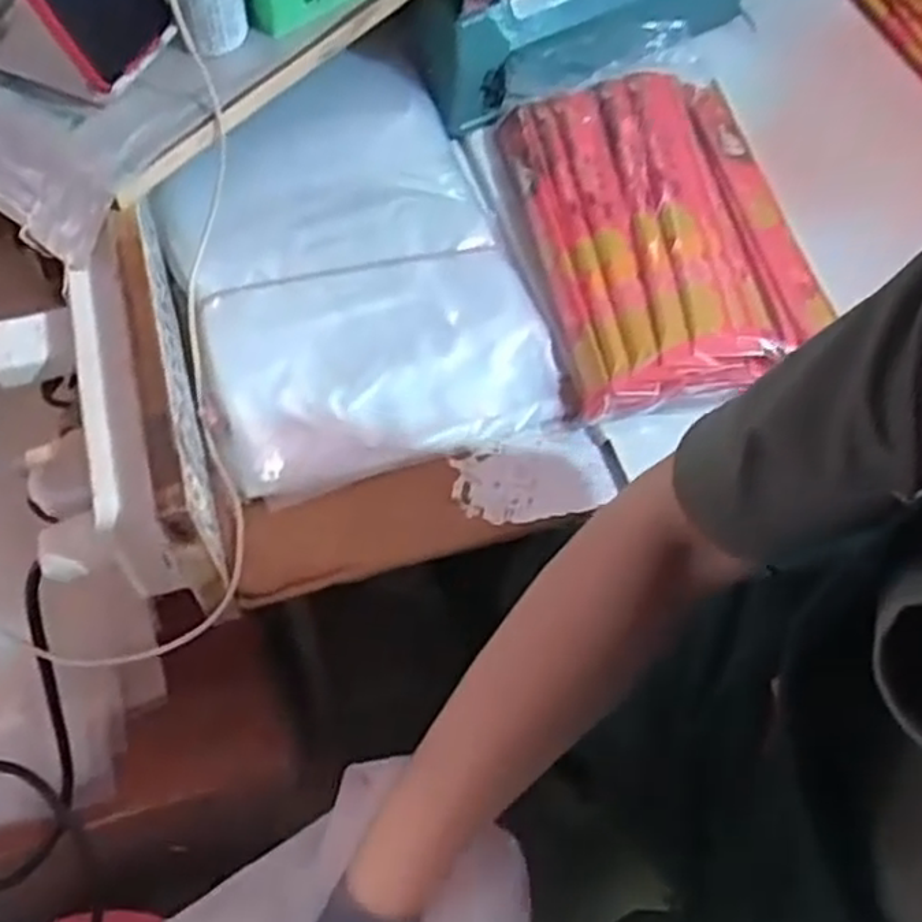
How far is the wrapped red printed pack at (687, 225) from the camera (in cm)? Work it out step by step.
Endpoints: (619, 77), (711, 390)
Actual span ≈ 22.4 cm
Span in the image = √((711 − 619)² + (390 − 77)²) = 326 px
Focal length ≈ 910 px
Distance = focal length × actual span ÷ span in the image = 910 × 22.4 ÷ 326 = 62.5 cm
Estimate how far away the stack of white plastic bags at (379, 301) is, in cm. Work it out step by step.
Endpoints: (340, 54), (453, 449)
Actual span ≈ 27.7 cm
Span in the image = √((453 − 340)² + (449 − 54)²) = 411 px
Distance = focal length × actual span ÷ span in the image = 910 × 27.7 ÷ 411 = 61.3 cm
